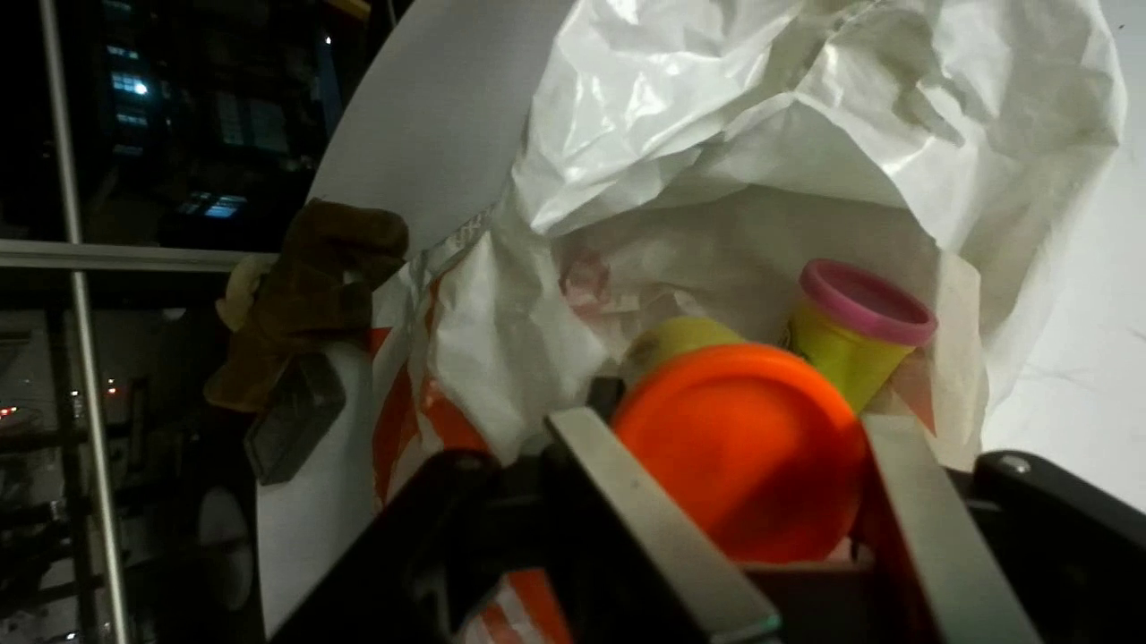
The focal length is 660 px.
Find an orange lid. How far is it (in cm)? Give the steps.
Location: (738, 426)
Endpoints: (674, 359), (843, 538)
Span in the image = √((843 - 674)² + (538 - 359)²) = 246 px
Physical span ≈ 4.9 cm
Distance = focal length · physical span / span in the image = 660 · 4.9 / 246 = 13.1 cm
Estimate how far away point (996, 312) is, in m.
0.208
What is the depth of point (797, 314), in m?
0.258
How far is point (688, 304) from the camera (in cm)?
32.4
